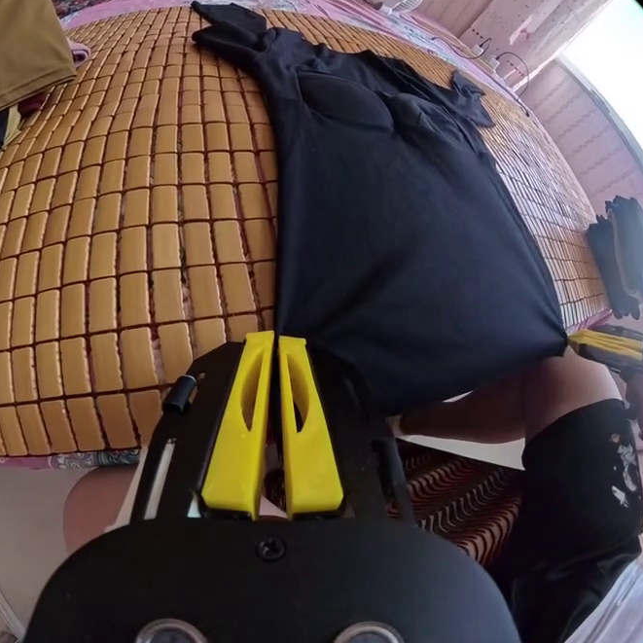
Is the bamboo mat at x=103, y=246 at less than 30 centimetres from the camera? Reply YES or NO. YES.
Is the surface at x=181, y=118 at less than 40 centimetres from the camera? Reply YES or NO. YES.
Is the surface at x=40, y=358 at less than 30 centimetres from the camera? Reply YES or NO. YES.
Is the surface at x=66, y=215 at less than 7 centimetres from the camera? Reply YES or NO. NO.
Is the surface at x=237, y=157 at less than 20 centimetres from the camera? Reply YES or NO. NO.
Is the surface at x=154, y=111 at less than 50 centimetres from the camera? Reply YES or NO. YES.
